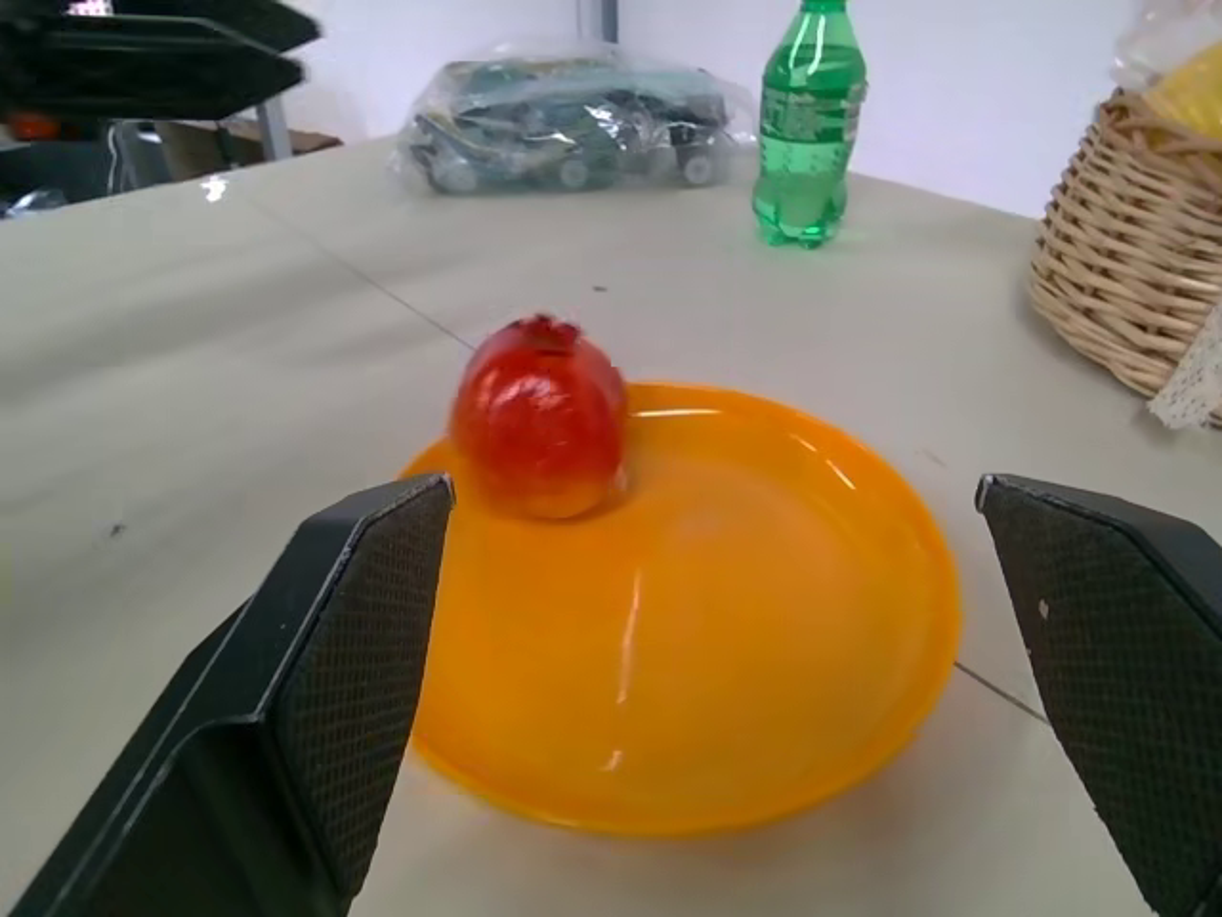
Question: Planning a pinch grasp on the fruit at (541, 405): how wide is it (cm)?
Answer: 6.6 cm

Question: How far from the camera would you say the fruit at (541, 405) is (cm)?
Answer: 27.1 cm

